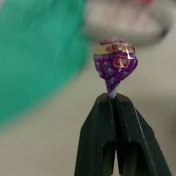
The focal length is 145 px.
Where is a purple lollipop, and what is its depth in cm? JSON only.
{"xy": [115, 64], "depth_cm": 8.4}
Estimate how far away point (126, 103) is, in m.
0.08
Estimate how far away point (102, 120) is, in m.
0.07
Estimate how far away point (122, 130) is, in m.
0.06
